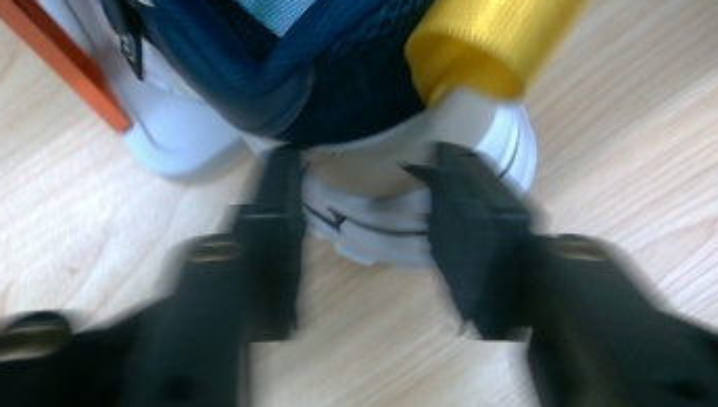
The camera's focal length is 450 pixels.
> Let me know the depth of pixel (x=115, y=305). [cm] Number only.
18
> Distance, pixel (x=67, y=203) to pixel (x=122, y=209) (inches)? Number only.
1
